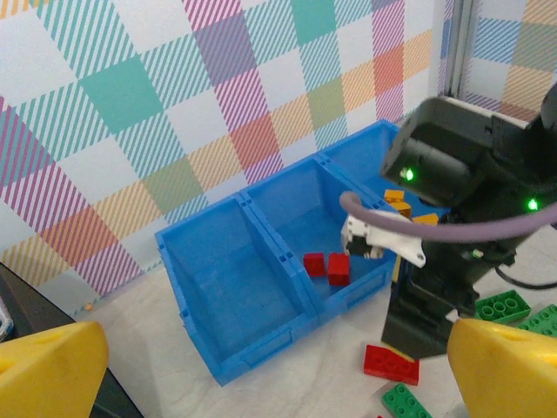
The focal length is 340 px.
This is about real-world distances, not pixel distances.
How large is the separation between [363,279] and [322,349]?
11.1 centimetres

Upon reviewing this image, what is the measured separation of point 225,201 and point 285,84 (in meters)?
0.249

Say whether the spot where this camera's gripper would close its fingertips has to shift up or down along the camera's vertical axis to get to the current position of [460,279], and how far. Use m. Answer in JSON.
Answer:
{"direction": "down", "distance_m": 0.024}

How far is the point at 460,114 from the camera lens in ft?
0.779

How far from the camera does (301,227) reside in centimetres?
63.1

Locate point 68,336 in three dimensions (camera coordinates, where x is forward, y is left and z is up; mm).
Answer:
(79, 48, -30)

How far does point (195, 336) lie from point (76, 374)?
0.346 meters

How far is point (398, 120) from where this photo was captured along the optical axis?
0.846 metres

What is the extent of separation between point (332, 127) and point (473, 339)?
2.293 feet

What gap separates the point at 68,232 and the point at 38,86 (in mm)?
229

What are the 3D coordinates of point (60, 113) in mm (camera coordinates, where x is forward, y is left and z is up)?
(465, 293, 133)

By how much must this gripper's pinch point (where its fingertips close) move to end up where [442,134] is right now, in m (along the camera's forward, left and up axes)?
(0.136, -0.113, 0.086)

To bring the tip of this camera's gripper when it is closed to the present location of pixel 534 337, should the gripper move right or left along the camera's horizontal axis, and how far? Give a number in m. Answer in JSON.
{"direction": "right", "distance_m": 0.059}

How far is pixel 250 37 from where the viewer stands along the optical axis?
21.71 inches

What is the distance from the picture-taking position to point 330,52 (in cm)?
64.7

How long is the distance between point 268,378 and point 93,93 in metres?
0.461

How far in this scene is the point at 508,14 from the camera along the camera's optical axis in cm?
70.6

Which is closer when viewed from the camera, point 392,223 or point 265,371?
point 392,223

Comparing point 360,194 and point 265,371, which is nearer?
point 265,371

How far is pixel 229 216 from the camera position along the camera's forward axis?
57.2 centimetres

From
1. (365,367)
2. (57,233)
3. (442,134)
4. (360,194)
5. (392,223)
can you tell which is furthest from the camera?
(57,233)

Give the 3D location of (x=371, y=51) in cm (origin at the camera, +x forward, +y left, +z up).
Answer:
(69.9, -20.1, 32.6)

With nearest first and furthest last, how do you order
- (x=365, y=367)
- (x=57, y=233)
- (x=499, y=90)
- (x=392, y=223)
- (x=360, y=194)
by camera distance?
(x=392, y=223) → (x=365, y=367) → (x=360, y=194) → (x=57, y=233) → (x=499, y=90)

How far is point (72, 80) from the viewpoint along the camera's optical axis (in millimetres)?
454

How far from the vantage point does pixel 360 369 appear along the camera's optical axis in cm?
44.0

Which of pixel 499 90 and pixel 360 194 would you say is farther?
pixel 499 90

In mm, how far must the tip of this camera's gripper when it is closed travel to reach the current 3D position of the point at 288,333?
376
